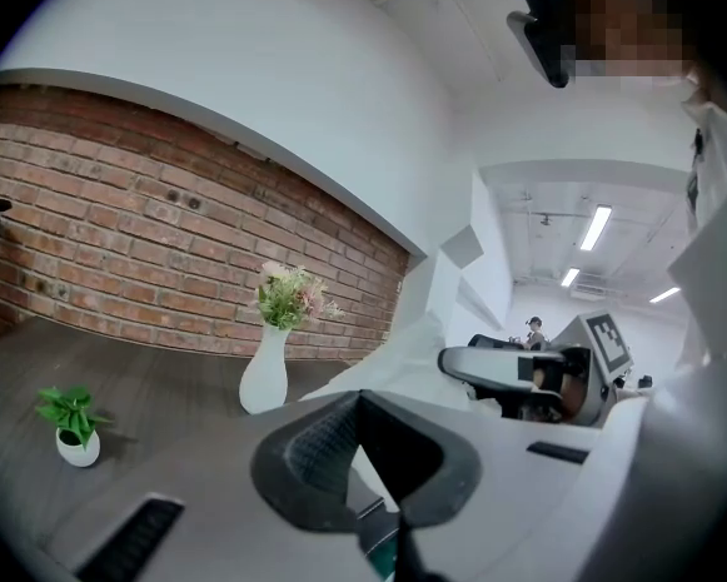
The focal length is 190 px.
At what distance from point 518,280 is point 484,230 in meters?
4.410

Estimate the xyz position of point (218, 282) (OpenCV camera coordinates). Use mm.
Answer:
(-453, -32, 501)

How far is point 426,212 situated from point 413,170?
0.238m

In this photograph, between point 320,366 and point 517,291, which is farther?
point 517,291

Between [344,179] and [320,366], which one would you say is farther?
[320,366]

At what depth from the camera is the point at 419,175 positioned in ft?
3.094

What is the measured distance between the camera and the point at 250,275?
1.878ft

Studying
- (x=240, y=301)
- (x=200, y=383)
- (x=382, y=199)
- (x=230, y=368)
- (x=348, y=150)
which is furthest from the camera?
(x=382, y=199)

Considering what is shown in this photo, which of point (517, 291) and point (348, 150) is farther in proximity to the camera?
point (517, 291)

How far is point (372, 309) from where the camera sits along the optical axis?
1006 millimetres

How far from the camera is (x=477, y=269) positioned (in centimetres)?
175.9

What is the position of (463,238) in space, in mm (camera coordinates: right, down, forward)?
(593, -315, 1035)

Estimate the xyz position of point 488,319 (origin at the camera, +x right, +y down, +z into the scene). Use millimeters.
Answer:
(2293, 505, 3084)

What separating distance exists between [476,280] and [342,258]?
5.061 feet

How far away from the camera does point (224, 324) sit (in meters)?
0.523

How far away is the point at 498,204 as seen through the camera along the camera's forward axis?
242.6cm

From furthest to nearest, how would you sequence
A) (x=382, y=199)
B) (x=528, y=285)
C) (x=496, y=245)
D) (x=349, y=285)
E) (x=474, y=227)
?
(x=528, y=285), (x=496, y=245), (x=474, y=227), (x=349, y=285), (x=382, y=199)

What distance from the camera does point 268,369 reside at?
341mm

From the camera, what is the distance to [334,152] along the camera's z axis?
0.580 metres

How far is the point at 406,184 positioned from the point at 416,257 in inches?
17.37

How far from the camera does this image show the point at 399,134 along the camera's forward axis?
80.0 cm

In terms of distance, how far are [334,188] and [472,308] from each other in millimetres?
2467

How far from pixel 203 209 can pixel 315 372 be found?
2.185 feet
